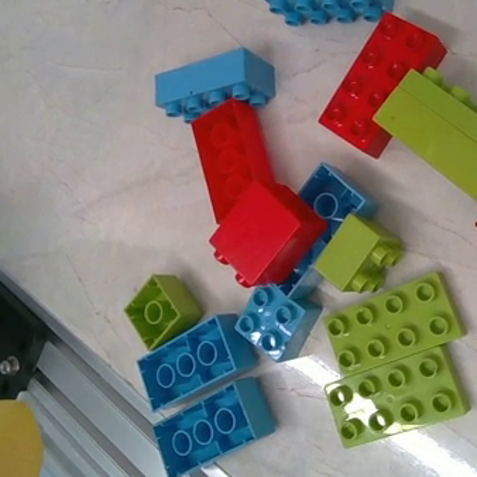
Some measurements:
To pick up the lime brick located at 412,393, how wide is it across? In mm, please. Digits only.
30
